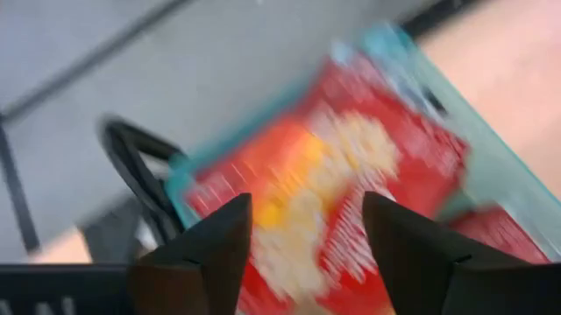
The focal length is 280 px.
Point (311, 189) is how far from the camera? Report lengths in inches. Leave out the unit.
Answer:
6.8
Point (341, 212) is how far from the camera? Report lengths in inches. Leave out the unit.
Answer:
6.4
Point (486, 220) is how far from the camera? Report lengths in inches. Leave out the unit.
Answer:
6.0
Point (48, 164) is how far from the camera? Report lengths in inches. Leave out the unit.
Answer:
52.2
